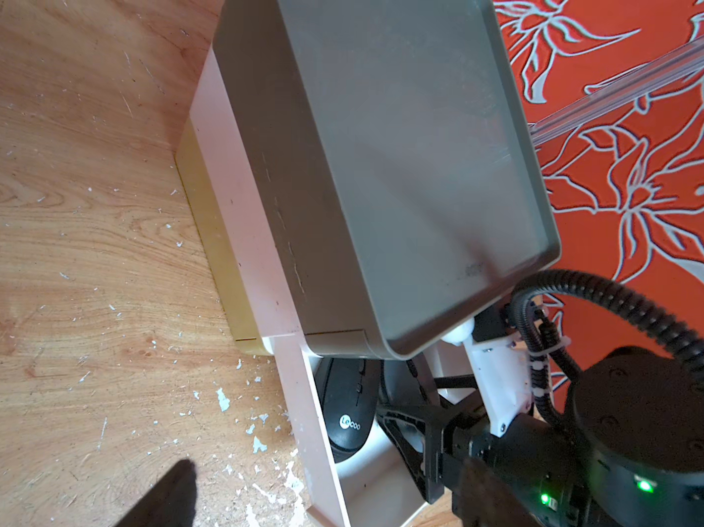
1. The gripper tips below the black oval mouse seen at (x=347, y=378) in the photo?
Yes.
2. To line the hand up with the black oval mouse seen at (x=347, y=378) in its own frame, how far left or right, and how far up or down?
It's 16 mm to the right and 95 mm down in the gripper's frame.
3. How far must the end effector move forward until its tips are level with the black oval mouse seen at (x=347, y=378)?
I'd say 148 mm.
